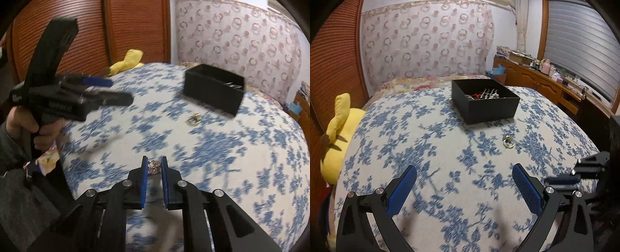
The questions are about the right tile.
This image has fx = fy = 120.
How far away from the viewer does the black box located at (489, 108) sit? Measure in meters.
0.234 meters
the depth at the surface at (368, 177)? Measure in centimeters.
13.4 centimeters
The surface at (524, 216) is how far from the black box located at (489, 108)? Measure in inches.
8.0 inches
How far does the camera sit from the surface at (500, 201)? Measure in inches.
5.3 inches
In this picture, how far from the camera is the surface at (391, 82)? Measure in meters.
1.062 meters
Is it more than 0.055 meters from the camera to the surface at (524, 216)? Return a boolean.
true
